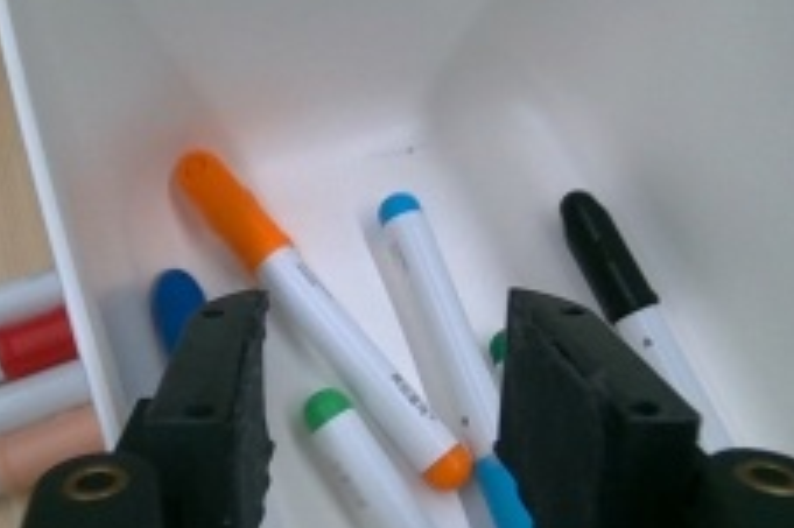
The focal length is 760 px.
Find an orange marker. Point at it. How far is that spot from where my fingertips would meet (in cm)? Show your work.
Where the fingertips would meet: at (380, 342), depth ≈ 11.2 cm
Orange marker: at (236, 218), depth ≈ 24.3 cm
Forward = object depth − fingertip depth = 24.3 − 11.2 = 13.1 cm
Right of the fingertips ≈ -3.6 cm
Down from the fingertips ≈ -3.2 cm
Distance = √(forward² + right² + down²) = √(13.1² + (-3.6)² + (-3.2)²) = 14.0 cm
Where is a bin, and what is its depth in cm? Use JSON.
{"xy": [750, 54], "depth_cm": 19.9}
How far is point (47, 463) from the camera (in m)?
0.217
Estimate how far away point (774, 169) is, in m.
0.204
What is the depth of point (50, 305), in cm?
23.3
